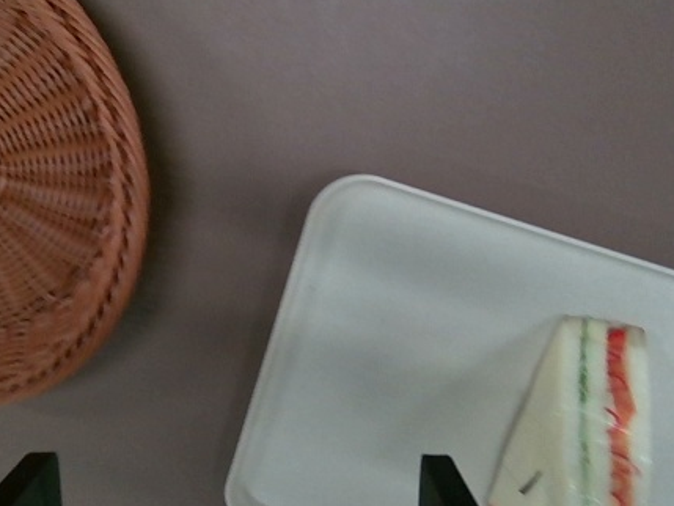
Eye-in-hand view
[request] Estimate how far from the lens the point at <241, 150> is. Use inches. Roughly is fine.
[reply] 14 in
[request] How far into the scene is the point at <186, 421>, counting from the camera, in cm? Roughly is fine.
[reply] 42 cm
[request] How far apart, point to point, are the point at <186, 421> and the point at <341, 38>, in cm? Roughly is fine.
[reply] 27 cm
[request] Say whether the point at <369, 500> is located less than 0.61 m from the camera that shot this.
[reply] Yes
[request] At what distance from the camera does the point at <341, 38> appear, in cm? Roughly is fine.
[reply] 35 cm
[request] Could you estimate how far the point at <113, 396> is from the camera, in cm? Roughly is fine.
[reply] 42 cm
